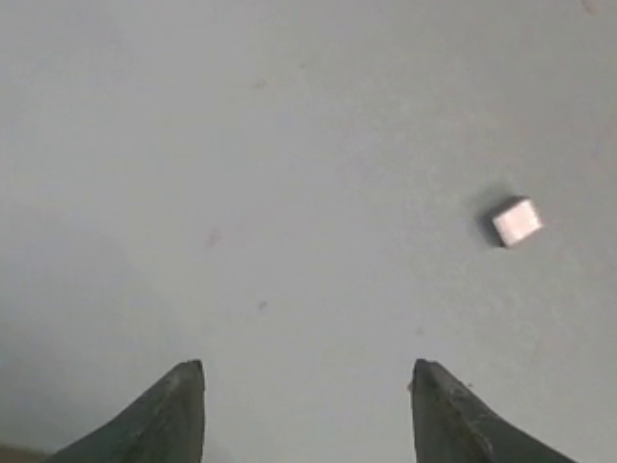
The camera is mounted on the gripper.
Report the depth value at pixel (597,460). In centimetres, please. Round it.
27 centimetres

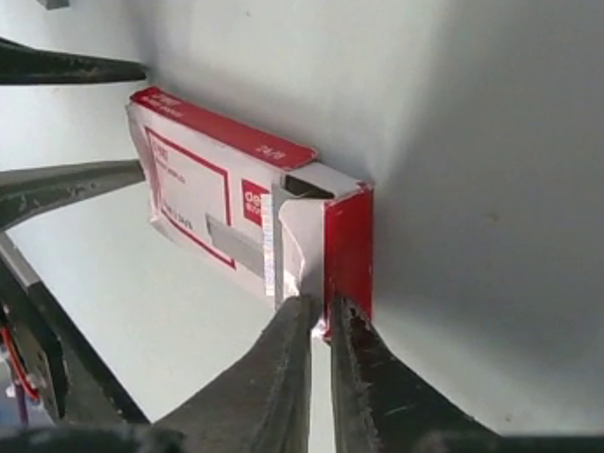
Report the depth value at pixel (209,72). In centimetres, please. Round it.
17 centimetres

